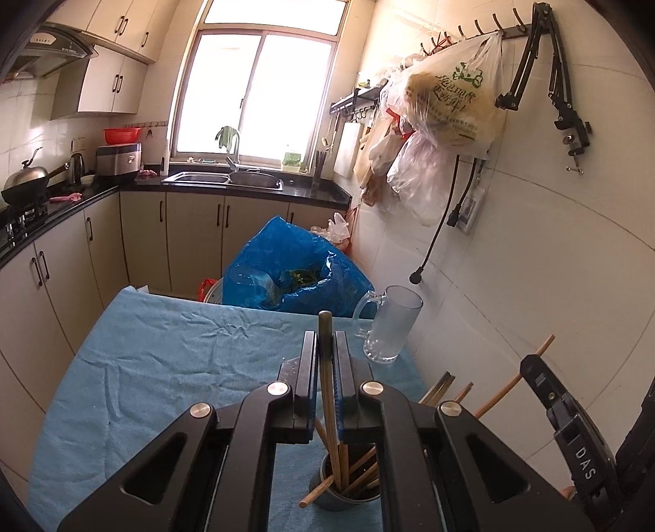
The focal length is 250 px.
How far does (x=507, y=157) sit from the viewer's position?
0.397m

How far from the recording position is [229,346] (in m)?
0.446

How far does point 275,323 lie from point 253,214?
3.221ft

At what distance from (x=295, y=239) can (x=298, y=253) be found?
0.164ft

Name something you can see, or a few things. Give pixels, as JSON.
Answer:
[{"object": "cup", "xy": [348, 497]}]

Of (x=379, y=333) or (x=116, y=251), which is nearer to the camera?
(x=379, y=333)

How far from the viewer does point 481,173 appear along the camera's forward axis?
1.581 ft

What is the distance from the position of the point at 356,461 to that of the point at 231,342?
1.062ft

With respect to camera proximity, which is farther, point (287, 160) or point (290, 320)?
point (287, 160)

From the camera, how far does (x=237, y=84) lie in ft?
4.718

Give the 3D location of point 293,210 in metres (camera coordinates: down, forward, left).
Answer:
(-0.361, 1.396, 0.179)

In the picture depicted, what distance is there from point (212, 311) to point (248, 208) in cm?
95.5

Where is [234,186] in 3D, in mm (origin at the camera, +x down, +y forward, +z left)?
(-494, 1305, 513)

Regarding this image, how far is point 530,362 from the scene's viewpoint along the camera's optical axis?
125 mm

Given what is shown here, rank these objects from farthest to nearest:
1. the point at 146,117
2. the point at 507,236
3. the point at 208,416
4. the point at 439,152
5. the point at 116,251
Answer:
1. the point at 146,117
2. the point at 116,251
3. the point at 439,152
4. the point at 507,236
5. the point at 208,416

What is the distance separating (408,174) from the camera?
602mm

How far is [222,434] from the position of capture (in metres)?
0.063

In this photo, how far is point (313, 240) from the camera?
808mm
